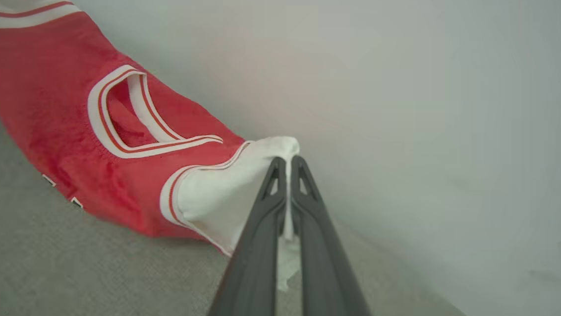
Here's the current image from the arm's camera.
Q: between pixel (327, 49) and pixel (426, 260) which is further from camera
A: Pixel (426, 260).
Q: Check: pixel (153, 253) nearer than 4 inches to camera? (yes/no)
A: No.
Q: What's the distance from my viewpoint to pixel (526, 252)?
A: 14.1 inches.
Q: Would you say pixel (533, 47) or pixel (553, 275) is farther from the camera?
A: Pixel (553, 275).
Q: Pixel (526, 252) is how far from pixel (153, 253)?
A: 20.6 inches.
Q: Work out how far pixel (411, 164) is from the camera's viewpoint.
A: 14.4 inches.
